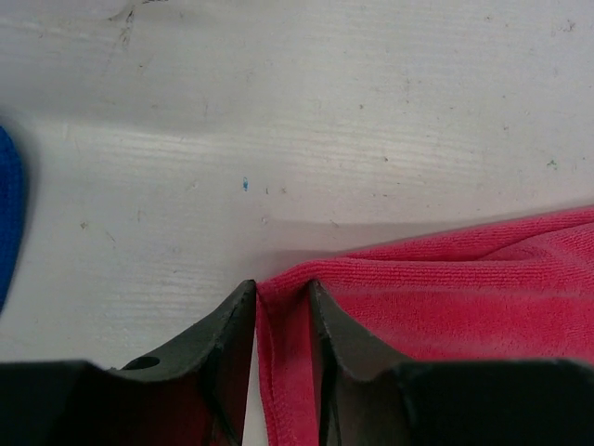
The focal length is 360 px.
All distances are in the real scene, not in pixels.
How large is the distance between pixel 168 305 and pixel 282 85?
4.69 inches

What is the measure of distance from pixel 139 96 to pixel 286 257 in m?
0.101

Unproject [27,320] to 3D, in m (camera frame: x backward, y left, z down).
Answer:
(-0.171, 0.132, 0.045)

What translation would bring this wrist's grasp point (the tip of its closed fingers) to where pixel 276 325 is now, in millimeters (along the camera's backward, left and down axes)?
(-21, 4, 22)

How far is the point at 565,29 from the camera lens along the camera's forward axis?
17.9cm

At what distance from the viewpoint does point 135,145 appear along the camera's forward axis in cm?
16.6

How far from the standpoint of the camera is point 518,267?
17.9 cm

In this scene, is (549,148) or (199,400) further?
(549,148)

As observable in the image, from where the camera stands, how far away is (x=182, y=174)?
0.556ft

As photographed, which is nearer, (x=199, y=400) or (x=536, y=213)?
(x=199, y=400)

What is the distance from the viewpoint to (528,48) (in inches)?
7.03

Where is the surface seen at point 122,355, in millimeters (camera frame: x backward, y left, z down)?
(-177, 90, 64)

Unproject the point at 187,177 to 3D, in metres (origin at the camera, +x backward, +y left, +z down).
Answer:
(-0.170, 0.055, -0.023)

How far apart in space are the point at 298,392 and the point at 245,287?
0.077 meters

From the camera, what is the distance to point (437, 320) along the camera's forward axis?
18.2 cm

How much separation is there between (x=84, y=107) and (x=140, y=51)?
0.117ft

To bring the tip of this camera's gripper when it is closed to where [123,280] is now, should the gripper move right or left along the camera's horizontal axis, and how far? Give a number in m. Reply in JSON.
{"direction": "left", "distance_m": 0.078}

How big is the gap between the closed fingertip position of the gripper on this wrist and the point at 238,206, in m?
0.048

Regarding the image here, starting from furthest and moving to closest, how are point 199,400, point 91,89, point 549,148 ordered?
point 549,148 → point 91,89 → point 199,400

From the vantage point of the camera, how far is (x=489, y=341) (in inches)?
7.37

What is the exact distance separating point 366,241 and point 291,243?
1.47 inches

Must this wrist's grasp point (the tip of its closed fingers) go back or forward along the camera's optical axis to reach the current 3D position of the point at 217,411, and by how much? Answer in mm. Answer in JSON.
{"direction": "back", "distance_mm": 74}

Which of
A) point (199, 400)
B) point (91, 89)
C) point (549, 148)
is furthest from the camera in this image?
point (549, 148)

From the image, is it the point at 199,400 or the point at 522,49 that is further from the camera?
the point at 522,49

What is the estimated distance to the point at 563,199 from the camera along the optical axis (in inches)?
7.50

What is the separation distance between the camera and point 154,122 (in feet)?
0.543

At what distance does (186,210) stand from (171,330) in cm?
6.0
